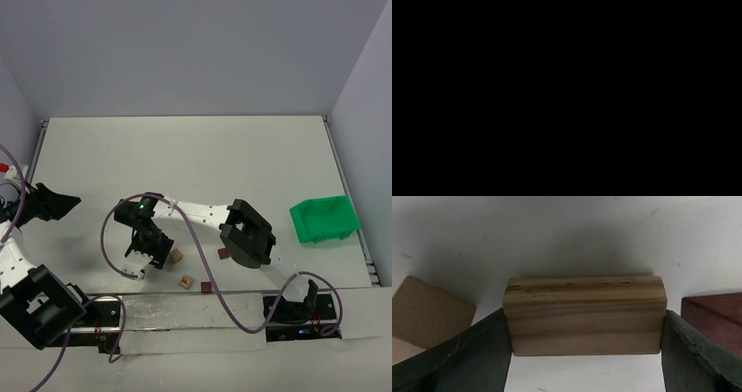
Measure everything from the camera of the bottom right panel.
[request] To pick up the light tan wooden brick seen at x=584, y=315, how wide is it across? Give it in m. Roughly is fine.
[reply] around 0.03m
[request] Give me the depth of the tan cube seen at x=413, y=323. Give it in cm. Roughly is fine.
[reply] around 13cm
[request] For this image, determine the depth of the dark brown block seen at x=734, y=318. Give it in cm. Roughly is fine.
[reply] around 14cm
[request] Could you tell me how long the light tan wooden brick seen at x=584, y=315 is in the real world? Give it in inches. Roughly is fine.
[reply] around 2in
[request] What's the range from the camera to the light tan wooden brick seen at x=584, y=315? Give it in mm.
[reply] around 133mm
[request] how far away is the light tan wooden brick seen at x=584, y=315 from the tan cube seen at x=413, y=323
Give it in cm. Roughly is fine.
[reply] around 6cm
